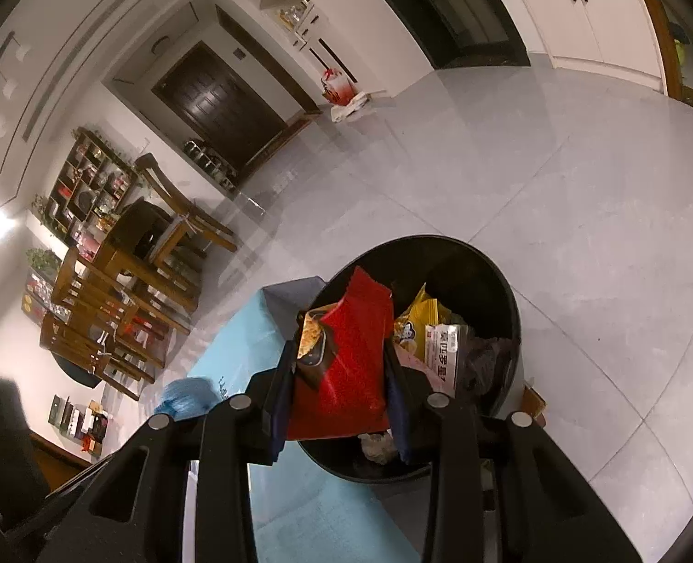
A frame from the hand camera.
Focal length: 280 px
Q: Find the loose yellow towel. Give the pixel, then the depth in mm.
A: I can't spot any loose yellow towel.
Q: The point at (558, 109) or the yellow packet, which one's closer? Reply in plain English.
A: The yellow packet is in front.
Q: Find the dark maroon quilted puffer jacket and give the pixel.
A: I can't tell, because I don't see any dark maroon quilted puffer jacket.
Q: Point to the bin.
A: (497, 281)
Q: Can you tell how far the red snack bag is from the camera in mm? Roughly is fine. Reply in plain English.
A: Roughly 106 millimetres from the viewpoint.
